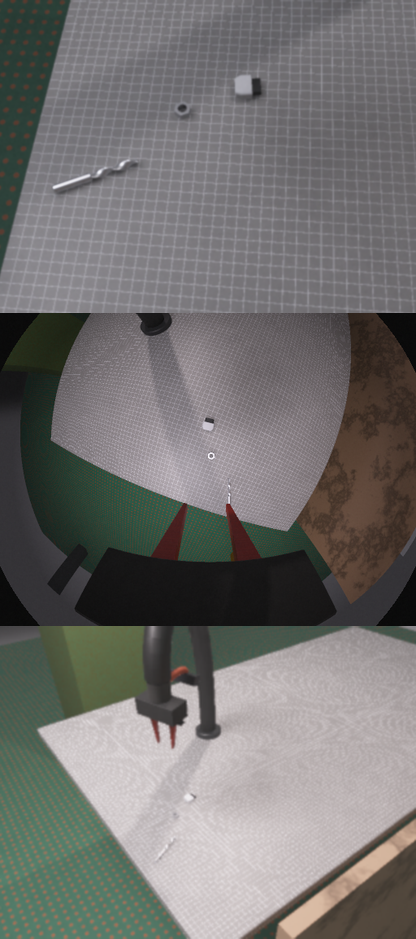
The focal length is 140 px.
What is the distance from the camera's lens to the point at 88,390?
0.955 ft

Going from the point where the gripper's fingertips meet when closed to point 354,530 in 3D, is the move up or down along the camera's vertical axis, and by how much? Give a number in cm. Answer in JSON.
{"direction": "down", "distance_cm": 16.1}

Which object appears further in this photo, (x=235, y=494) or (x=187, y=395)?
(x=235, y=494)

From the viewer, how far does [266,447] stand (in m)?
0.34

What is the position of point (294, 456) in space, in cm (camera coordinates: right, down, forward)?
(24.3, -3.5, 35.0)

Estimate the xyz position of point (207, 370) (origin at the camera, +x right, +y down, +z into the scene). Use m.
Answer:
(-0.001, -0.239, 0.288)

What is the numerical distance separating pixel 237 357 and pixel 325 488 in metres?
0.59

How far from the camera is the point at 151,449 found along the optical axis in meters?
0.35

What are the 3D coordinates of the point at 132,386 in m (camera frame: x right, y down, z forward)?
(-0.199, -0.219, 0.298)

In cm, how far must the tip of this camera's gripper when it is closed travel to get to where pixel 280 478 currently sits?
31.3

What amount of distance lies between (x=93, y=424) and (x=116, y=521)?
5.558ft

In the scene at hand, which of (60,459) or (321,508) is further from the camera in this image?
(60,459)

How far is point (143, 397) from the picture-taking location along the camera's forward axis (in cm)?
30.8

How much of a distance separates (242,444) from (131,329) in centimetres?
48.9

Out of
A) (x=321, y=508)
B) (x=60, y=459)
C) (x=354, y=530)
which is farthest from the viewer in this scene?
(x=60, y=459)

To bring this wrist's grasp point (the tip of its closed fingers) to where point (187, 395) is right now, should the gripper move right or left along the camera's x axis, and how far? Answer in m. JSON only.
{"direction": "left", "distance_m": 0.048}

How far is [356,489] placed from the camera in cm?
30.2

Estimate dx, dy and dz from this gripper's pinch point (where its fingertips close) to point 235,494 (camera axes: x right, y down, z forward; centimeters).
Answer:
(7.7, 3.2, 24.9)

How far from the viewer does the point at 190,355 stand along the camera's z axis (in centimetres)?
27.5

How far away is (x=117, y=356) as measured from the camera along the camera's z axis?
0.864 ft

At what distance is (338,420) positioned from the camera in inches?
12.05

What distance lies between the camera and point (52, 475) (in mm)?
1371

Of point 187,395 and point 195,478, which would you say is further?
point 195,478

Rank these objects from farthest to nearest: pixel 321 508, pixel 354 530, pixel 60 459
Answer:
pixel 60 459 > pixel 321 508 > pixel 354 530

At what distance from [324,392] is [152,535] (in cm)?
198.1

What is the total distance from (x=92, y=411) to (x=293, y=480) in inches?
25.70

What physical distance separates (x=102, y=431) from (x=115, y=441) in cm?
6.3
